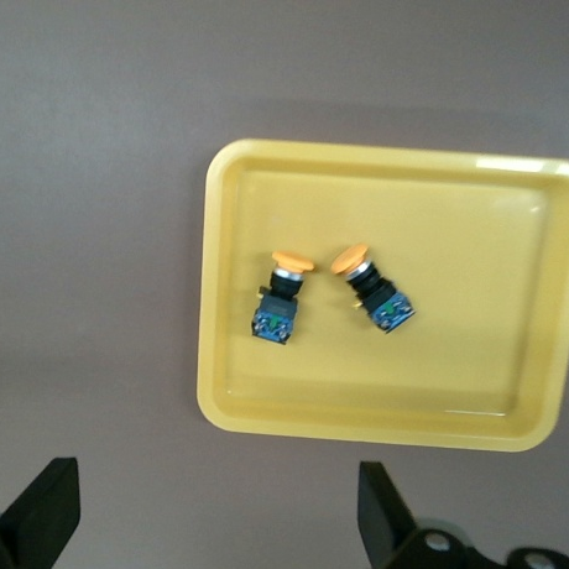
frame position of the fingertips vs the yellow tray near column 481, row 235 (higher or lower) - lower
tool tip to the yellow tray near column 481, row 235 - 36.5 centimetres
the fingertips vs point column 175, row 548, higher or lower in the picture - higher
